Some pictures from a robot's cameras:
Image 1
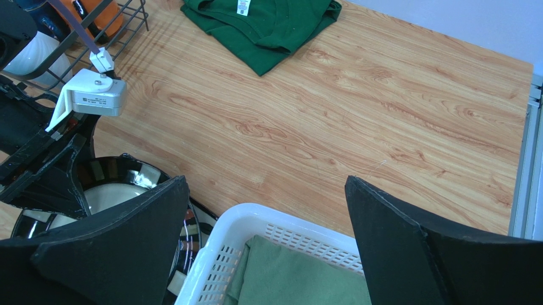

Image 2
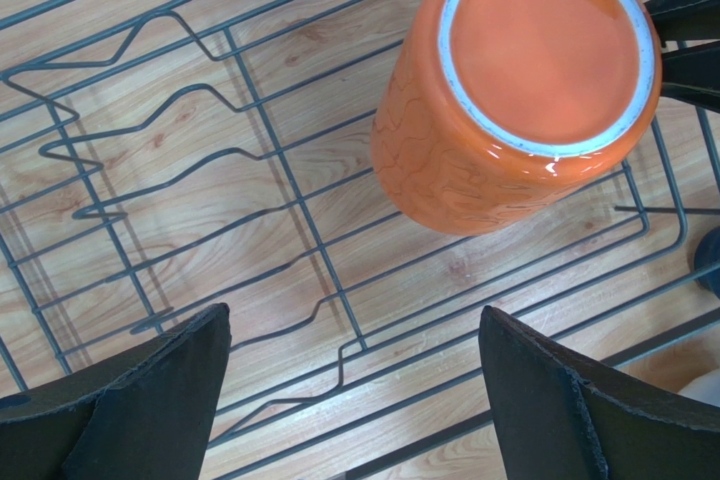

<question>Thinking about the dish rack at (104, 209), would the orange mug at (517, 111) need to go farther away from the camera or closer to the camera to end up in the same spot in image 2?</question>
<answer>farther</answer>
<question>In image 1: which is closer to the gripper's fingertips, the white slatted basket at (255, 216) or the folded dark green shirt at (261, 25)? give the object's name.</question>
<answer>white slatted basket</answer>
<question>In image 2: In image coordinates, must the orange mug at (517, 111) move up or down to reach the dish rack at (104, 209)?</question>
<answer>down</answer>
